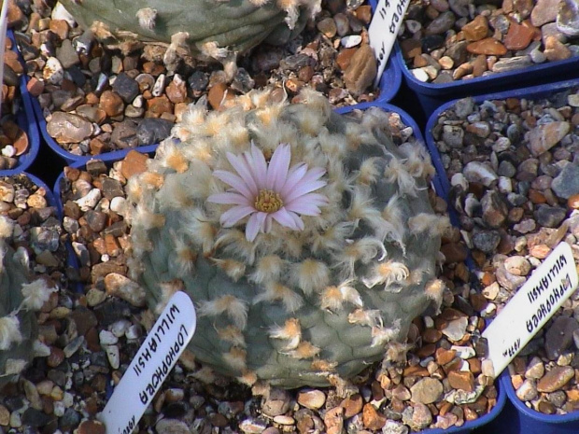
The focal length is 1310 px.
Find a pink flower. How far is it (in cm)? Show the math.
Location: (269, 190)
Opposite edges: (207, 198), (325, 184)
Size in the image = √((325 − 207)² + (198 − 184)²) = 119 px
True size ≈ 2.4 cm
Distance from the camera = focal length × true size / size in the image = 1310 × 2.4 / 119 = 26.4 cm
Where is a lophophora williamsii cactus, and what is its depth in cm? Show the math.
Location: (288, 239)
Opposite edges: (139, 175), (439, 303)
Size in the image = √((439 − 139)² + (303 − 175)²) = 326 px
True size ≈ 6.9 cm
Distance from the camera = focal length × true size / size in the image = 1310 × 6.9 / 326 = 27.7 cm
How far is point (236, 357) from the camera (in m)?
0.281
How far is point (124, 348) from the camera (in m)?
0.311
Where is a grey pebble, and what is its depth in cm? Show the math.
Location: (153, 131)
Opposite edges: (136, 136), (173, 124)
Size in the image = √((173 − 136)² + (136 − 124)²) = 39 px
True size ≈ 1.0 cm
Distance from the camera = focal length × true size / size in the image = 1310 × 1.0 / 39 = 33.6 cm
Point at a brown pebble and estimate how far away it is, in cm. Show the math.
Location: (360, 70)
Opposite edges: (353, 94), (368, 45)
Size in the image = √((368 − 353)² + (94 − 45)²) = 51 px
True size ≈ 1.4 cm
Distance from the camera = focal length × true size / size in the image = 1310 × 1.4 / 51 = 36.0 cm
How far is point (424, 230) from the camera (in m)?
0.287
